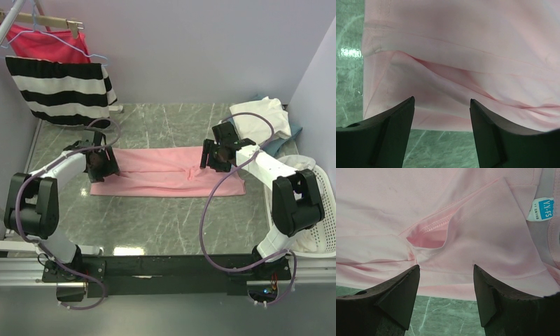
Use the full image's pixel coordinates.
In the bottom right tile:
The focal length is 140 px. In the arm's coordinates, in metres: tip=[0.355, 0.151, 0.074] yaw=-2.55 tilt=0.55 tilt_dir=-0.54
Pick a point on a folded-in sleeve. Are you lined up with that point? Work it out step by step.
Folded-in sleeve: pixel (483, 238)
Spot straight below the gripper: (458, 249)
Gap right in the picture: about 0.034 m
Gap up in the picture: about 0.019 m
Picture right, in the arm's axes = (cos(yaw), sin(yaw)) = (cos(-2.55), sin(-2.55)) = (-0.830, -0.558)
Picture up, in the arm's axes = (-sin(yaw), cos(yaw)) = (0.558, -0.830)
Move = gap right * picture right + gap up * picture up = 0.034 * (-0.830, -0.558) + 0.019 * (0.558, -0.830) = (-0.018, -0.035) m
New position = tip + move = (0.355, 0.151) + (-0.018, -0.035) = (0.337, 0.116) m
Length of the move = sqrt((-0.018)^2 + (-0.035)^2) = 0.039 m
Lined up (within 0.02 m)? 0.039 >= 0.02, so no
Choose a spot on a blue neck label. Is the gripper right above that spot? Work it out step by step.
Blue neck label: pixel (542, 209)
Spot straight below the gripper: (458, 249)
Gap right in the picture: about 0.100 m
Gap up in the picture: about 0.058 m
Picture right, in the arm's axes = (cos(yaw), sin(yaw)) = (cos(-2.55), sin(-2.55)) = (-0.830, -0.558)
Picture up, in the arm's axes = (-sin(yaw), cos(yaw)) = (0.558, -0.830)
Move = gap right * picture right + gap up * picture up = 0.100 * (-0.830, -0.558) + 0.058 * (0.558, -0.830) = (-0.051, -0.104) m
New position = tip + move = (0.355, 0.151) + (-0.051, -0.104) = (0.304, 0.047) m
Length of the move = sqrt((-0.051)^2 + (-0.104)^2) = 0.116 m
Lined up (within 0.02 m)? 0.116 >= 0.02, so no
